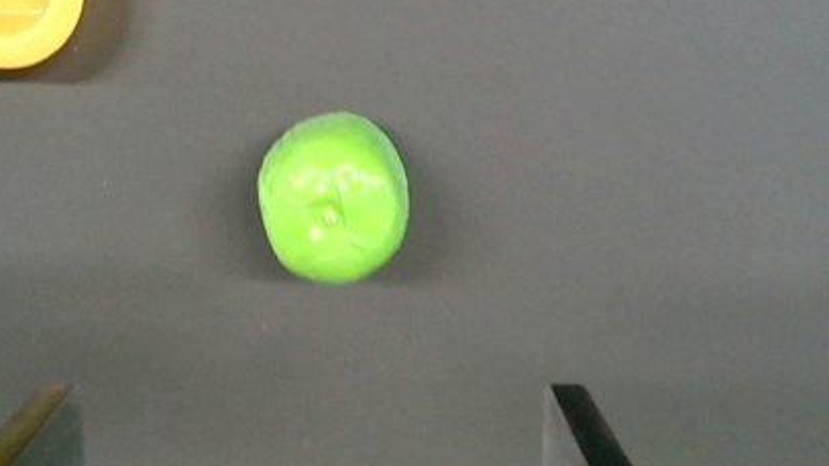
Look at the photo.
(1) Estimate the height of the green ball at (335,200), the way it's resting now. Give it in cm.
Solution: 6.8 centimeters.
